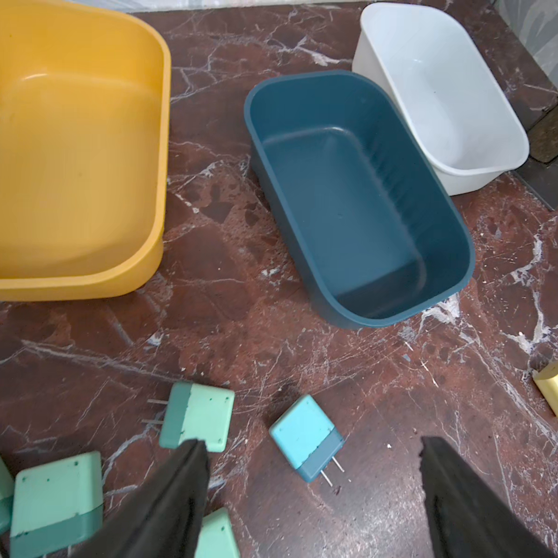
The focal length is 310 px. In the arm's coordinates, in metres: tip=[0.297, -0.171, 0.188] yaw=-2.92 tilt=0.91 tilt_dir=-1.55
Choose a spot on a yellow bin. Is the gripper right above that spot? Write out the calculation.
Yellow bin: at (18, 181)
Where the gripper would land: (256, 436)
Offset right in the image ≈ -0.217 m
Offset up in the image ≈ 0.186 m
Image right, in the arm's axes = (cos(yaw), sin(yaw)) = (cos(-2.92), sin(-2.92)) = (-0.976, -0.220)
Image up, in the arm's axes = (-sin(yaw), cos(yaw)) = (0.220, -0.976)
Move = offset right × image right + offset up × image up = -0.217 × (-0.976, -0.220) + 0.186 × (0.220, -0.976) = (0.253, -0.134) m
Target = tip + move = (0.297, -0.171) + (0.253, -0.134) = (0.550, -0.305) m
Distance to move = √(0.253² + (-0.134)²) = 0.286 m
Lined up (within 0.02 m)? 0.286 ≥ 0.02, so no
